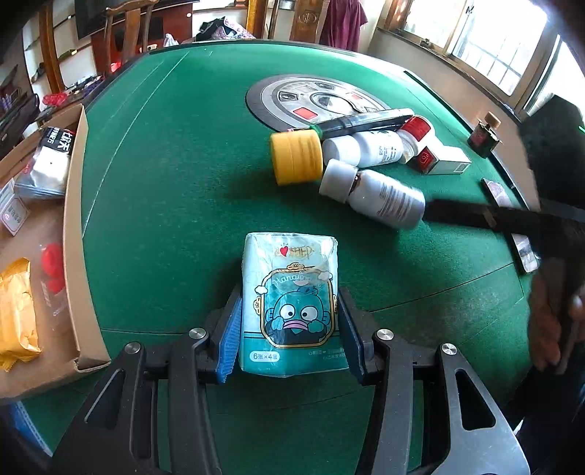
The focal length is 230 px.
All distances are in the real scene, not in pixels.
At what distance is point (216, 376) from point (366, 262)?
0.405 feet

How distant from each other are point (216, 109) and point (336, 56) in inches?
17.75

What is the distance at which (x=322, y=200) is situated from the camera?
0.573 ft

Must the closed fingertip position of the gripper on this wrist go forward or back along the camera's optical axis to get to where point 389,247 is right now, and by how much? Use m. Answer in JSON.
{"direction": "forward", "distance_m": 0.032}

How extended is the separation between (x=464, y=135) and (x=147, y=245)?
57.5cm

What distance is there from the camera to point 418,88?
44.7 cm

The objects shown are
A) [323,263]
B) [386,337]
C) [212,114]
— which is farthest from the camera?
[212,114]

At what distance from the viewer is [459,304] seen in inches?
5.71

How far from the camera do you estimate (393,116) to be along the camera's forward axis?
193mm

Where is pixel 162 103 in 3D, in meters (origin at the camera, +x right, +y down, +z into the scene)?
(-0.171, -0.182, 0.227)

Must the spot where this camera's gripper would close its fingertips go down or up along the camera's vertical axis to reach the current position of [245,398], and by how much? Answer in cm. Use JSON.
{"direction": "down", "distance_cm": 5.3}

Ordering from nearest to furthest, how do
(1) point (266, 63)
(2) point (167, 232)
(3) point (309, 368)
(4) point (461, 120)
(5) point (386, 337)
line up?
(5) point (386, 337), (3) point (309, 368), (2) point (167, 232), (1) point (266, 63), (4) point (461, 120)

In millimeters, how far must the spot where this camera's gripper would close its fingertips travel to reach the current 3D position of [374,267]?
65

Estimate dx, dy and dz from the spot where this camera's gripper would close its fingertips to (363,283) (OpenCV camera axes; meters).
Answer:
(0.050, -0.005, 0.014)

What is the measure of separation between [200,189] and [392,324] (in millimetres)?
171

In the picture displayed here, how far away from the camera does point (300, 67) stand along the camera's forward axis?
340mm

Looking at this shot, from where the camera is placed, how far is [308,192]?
17.7cm

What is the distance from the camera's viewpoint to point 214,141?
194mm

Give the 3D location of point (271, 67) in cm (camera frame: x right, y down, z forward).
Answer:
(-3.3, -31.3, 32.3)

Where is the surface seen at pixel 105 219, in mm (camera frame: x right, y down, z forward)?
(-149, -16, 137)

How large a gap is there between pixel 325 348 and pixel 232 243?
0.09 metres

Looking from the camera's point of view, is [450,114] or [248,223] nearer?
[248,223]

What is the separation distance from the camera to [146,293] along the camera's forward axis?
119mm

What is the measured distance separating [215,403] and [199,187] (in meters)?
0.15

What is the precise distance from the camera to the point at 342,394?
0.11 m

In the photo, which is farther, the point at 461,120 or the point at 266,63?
the point at 461,120

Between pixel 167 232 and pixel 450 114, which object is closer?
pixel 167 232
